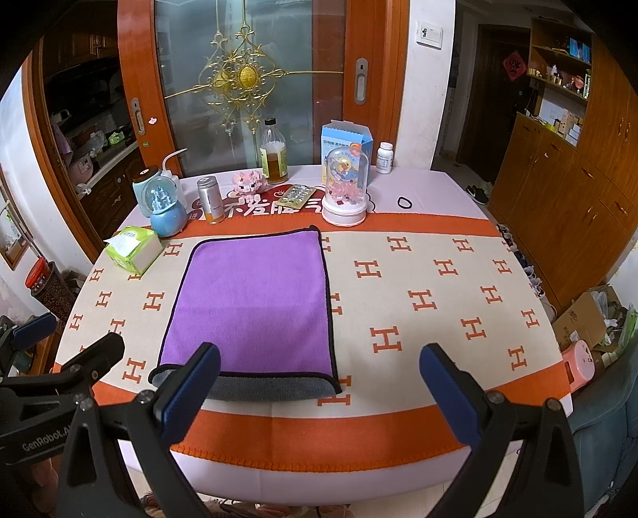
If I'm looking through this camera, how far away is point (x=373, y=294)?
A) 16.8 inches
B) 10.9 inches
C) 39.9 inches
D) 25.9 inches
A
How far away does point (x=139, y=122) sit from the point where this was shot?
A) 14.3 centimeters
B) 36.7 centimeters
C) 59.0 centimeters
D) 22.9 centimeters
C
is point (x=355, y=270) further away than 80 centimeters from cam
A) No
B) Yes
A
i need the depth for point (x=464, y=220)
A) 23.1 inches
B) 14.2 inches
A
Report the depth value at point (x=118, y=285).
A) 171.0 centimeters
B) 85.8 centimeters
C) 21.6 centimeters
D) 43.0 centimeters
D
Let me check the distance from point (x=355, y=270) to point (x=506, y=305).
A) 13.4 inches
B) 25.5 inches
A
